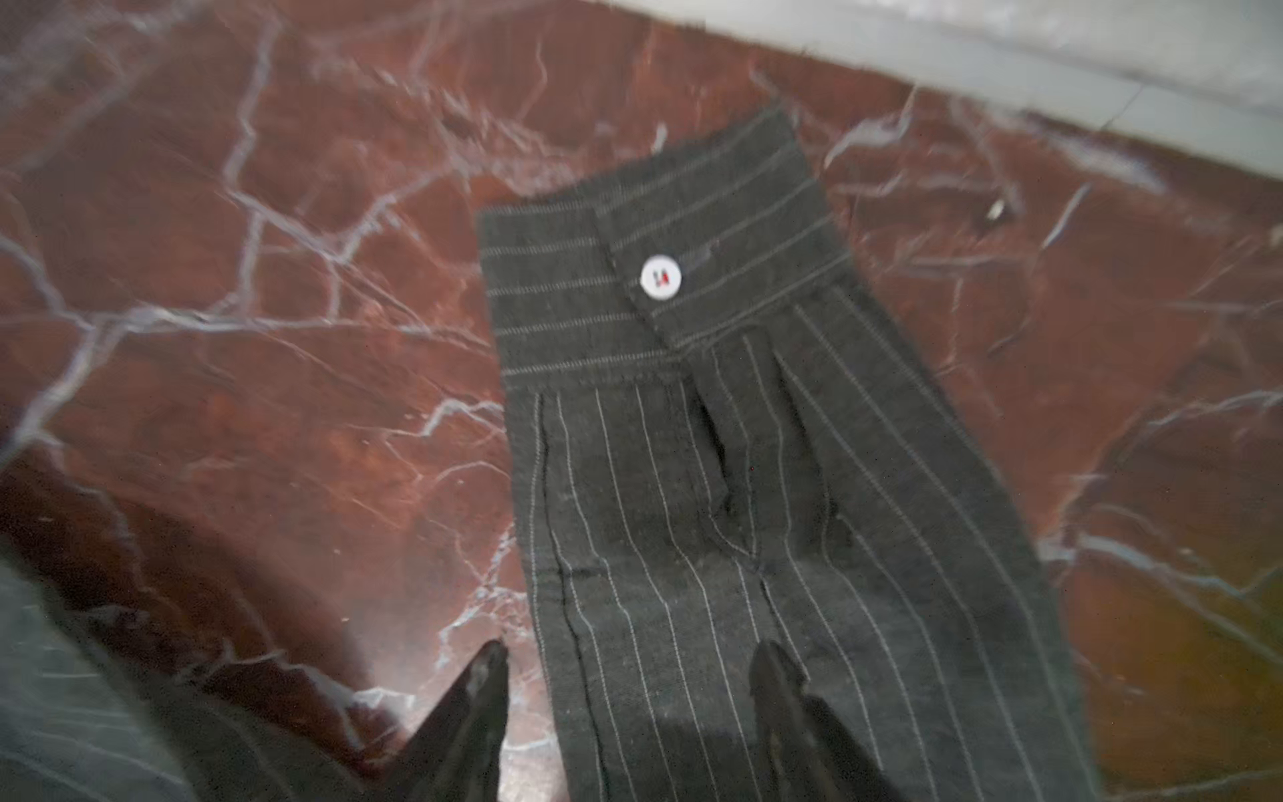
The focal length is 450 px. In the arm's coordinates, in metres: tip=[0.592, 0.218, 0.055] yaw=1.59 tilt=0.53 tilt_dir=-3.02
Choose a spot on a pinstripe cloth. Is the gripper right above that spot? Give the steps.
Pinstripe cloth: at (755, 482)
Going straight down, the gripper lands at: (628, 592)
Error right in the picture ≈ 0.039 m
Error up in the picture ≈ 0.030 m
Picture right, in the arm's axes = (cos(yaw), sin(yaw)) = (cos(1.59), sin(1.59)) = (-0.019, 1.000)
Picture up, in the arm's axes = (-sin(yaw), cos(yaw)) = (-1.000, -0.019)
Move = error right × picture right + error up × picture up = 0.039 × (-0.019, 1.000) + 0.030 × (-1.000, -0.019) = (-0.031, 0.038) m
Target = tip + move = (0.592, 0.218) + (-0.031, 0.038) = (0.561, 0.256) m
Length of the move = √((-0.031)² + 0.038²) = 0.049 m
Lined up (within 0.02 m)? 0.049 ≥ 0.02, so no
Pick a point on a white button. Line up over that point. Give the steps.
White button: at (661, 274)
Going straight down, the gripper lands at: (628, 592)
Error right in the picture ≈ 0.012 m
Error up in the picture ≈ 0.090 m
Picture right, in the arm's axes = (cos(yaw), sin(yaw)) = (cos(1.59), sin(1.59)) = (-0.019, 1.000)
Picture up, in the arm's axes = (-sin(yaw), cos(yaw)) = (-1.000, -0.019)
Move = error right × picture right + error up × picture up = 0.012 × (-0.019, 1.000) + 0.090 × (-1.000, -0.019) = (-0.090, 0.010) m
Target = tip + move = (0.592, 0.218) + (-0.090, 0.010) = (0.502, 0.228) m
Length of the move = √((-0.090)² + 0.010²) = 0.091 m
Lined up to begin with (within 0.02 m)? 0.091 ≥ 0.02, so no
